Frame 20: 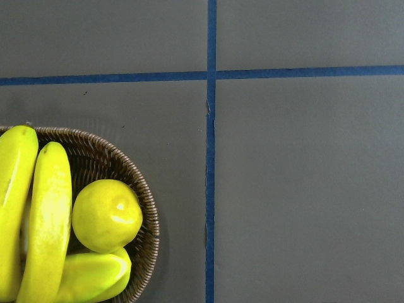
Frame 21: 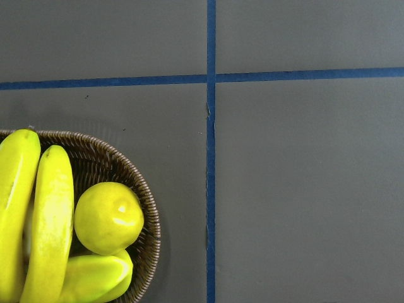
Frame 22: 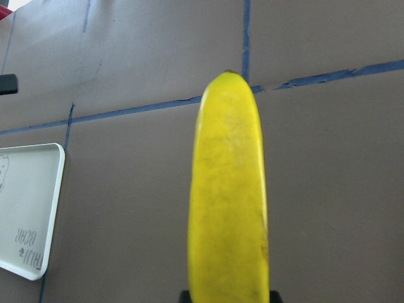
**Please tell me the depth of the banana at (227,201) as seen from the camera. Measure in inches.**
Approx. 4.8 inches.

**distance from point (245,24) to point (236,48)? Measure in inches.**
Approx. 1.4 inches.

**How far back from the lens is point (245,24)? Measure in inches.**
Approx. 16.0 inches.

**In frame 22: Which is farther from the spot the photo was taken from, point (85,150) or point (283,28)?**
Point (85,150).

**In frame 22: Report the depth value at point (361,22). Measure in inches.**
Approx. 12.6 inches.

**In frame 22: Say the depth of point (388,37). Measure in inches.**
Approx. 11.9 inches.

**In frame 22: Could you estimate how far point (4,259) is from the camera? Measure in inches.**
Approx. 25.1 inches.

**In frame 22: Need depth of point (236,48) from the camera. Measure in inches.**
Approx. 16.0 inches.

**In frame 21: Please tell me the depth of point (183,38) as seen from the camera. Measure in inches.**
Approx. 13.8 inches.

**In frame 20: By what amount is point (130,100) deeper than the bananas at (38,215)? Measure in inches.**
Approx. 3.1 inches.

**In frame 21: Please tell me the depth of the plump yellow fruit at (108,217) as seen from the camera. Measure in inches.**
Approx. 11.5 inches.

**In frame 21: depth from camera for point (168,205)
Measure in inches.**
Approx. 14.1 inches.

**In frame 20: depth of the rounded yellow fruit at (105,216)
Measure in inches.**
Approx. 11.4 inches.

